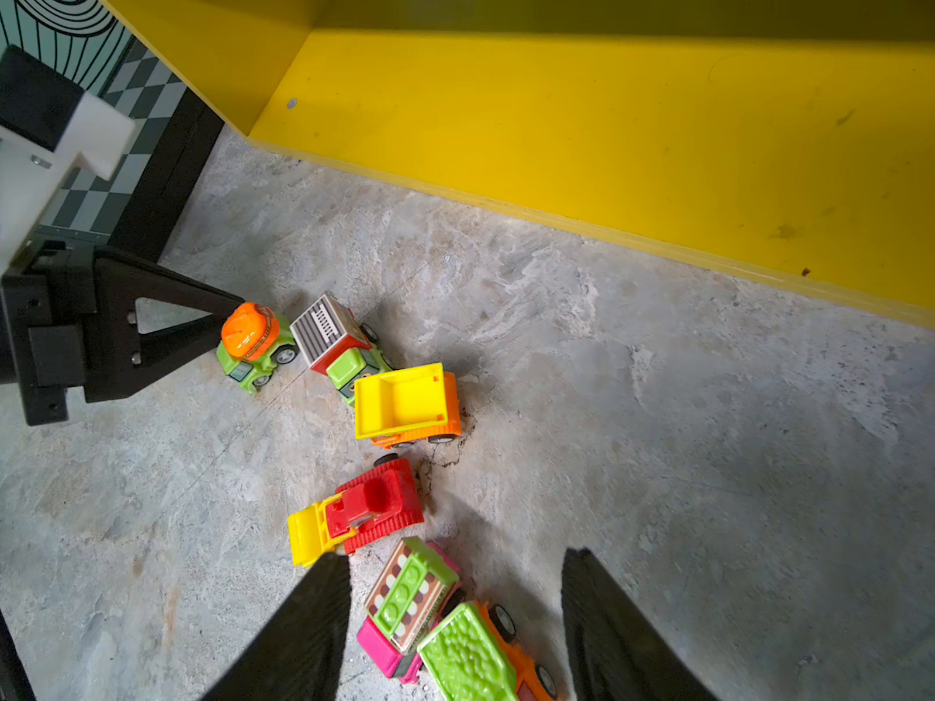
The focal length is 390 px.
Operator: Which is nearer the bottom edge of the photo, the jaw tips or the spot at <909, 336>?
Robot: the jaw tips
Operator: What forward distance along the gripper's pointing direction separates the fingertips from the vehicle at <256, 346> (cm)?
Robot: 13.8
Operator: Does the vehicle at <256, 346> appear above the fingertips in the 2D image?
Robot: yes
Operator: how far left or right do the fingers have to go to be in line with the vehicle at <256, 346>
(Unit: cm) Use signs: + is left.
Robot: +11.0
